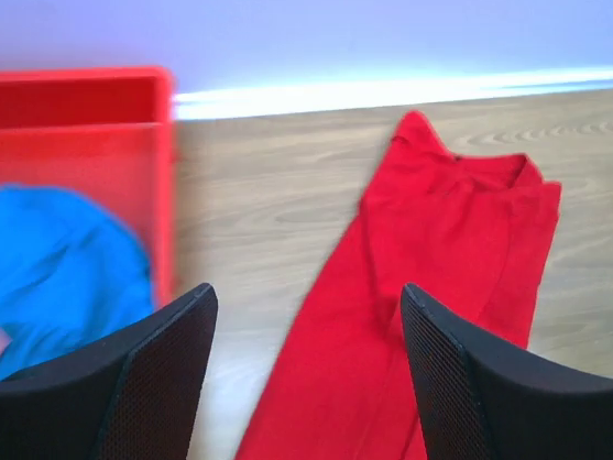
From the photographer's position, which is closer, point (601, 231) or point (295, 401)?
point (295, 401)

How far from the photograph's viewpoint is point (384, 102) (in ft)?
1.81

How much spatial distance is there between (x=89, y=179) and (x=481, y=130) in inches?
18.60

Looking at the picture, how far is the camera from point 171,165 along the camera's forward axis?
1.362 feet

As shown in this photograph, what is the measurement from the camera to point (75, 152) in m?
0.50

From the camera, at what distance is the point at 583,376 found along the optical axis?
68 millimetres

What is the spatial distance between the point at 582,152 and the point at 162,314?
59.0 cm

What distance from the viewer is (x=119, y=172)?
1.614 feet

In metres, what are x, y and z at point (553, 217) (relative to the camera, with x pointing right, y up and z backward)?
(0.288, 0.015, -0.490)

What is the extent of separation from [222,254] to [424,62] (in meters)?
0.34

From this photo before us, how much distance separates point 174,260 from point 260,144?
0.17 metres

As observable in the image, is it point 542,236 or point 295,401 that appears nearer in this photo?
point 295,401

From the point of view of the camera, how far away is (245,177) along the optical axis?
503mm

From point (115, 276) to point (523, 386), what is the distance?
1.185 ft

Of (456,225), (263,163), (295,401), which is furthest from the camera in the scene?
(263,163)

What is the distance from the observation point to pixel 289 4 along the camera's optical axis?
17.21 inches

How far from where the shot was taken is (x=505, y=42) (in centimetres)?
51.9

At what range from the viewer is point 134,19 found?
433 mm

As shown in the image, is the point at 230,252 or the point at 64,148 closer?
the point at 230,252

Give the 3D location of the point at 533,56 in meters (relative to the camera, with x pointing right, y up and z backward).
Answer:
(0.295, 0.225, -0.548)

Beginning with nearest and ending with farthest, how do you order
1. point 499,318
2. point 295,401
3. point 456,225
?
point 295,401 → point 499,318 → point 456,225

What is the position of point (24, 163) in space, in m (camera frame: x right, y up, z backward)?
(-0.314, 0.074, -0.492)

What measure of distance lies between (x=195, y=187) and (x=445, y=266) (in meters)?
0.29
